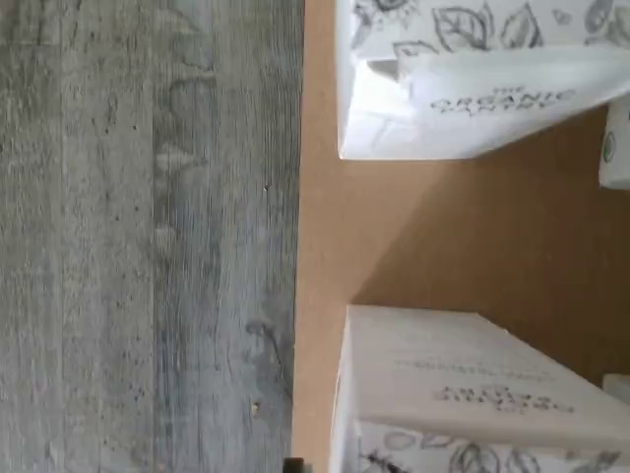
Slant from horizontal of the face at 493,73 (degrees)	81°
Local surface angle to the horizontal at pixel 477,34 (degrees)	11°
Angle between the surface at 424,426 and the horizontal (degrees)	80°
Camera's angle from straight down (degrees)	2°
